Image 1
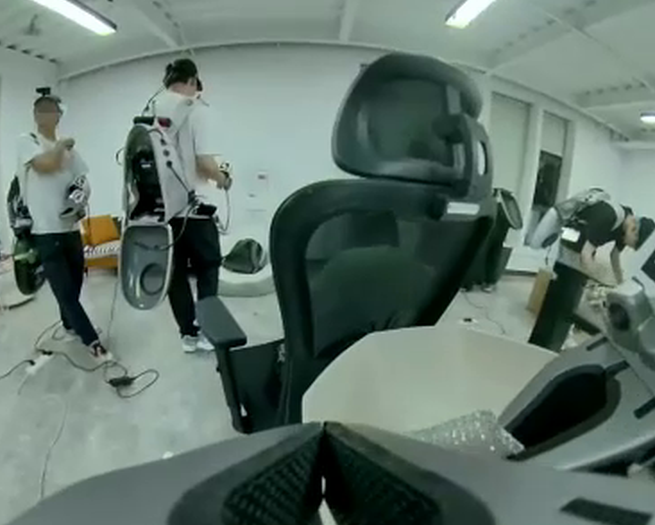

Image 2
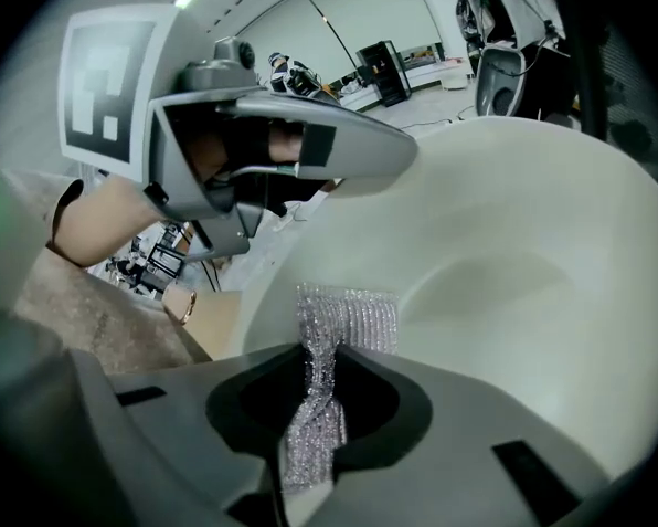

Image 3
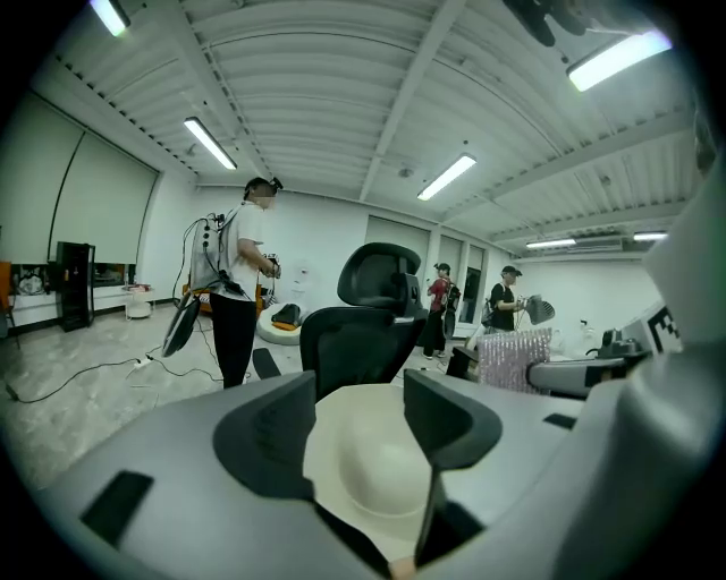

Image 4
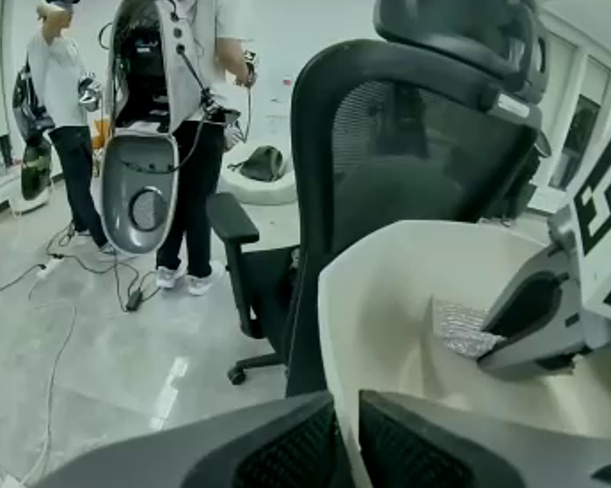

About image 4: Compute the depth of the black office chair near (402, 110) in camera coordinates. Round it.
27 centimeters
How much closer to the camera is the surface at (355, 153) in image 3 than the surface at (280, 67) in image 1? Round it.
75 centimeters
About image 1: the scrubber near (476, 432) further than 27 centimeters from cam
no
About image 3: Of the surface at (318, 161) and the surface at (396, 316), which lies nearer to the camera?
the surface at (396, 316)
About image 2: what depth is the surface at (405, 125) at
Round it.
168 centimeters
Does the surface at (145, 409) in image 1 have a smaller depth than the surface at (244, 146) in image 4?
yes
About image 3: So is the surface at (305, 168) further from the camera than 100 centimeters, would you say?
yes
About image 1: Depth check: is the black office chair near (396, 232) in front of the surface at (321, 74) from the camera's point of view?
yes
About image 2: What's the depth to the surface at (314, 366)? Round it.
10 centimeters
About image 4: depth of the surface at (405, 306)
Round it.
21 centimeters
